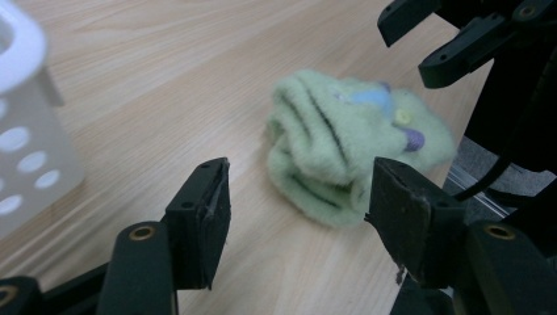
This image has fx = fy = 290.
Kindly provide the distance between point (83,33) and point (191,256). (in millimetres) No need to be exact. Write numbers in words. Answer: One hundred ninety-five millimetres
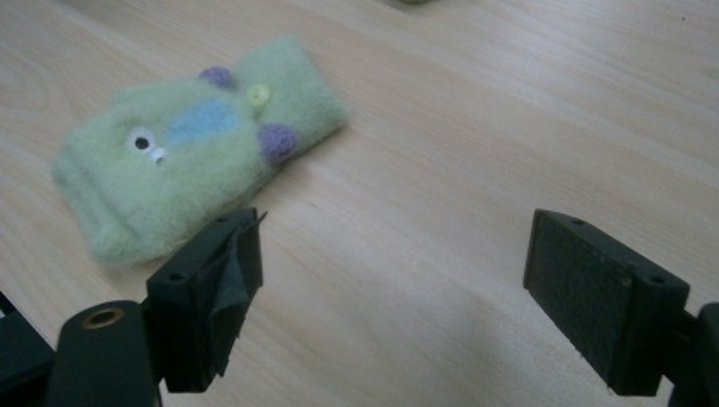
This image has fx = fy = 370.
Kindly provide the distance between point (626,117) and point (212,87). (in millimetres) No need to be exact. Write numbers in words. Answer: One hundred seventy-seven millimetres
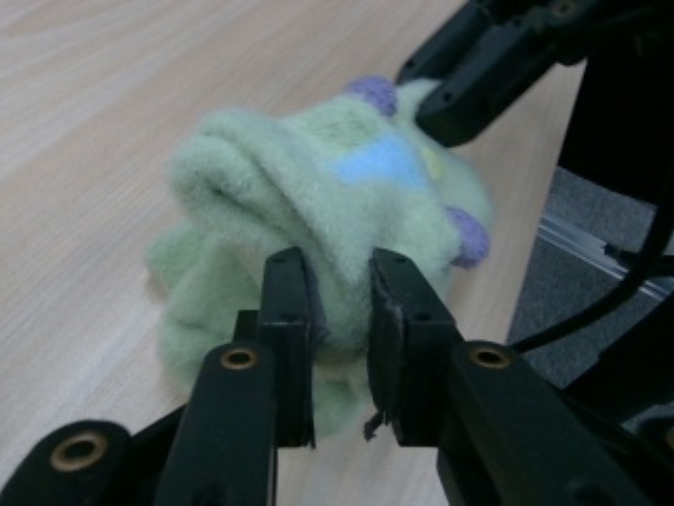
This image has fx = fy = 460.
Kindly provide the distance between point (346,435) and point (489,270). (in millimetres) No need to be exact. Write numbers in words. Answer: Ninety-six millimetres
